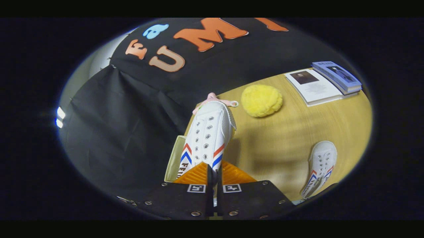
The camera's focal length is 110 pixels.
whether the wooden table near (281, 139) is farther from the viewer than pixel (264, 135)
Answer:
no
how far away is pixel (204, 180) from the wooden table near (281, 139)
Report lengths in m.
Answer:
0.283 metres or so.
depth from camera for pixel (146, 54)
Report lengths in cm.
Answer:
The depth is 53.3 centimetres.
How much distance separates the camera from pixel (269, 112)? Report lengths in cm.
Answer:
32.0 centimetres, roughly.
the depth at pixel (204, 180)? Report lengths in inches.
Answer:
I'd say 3.5 inches.
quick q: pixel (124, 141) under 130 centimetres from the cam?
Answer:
yes
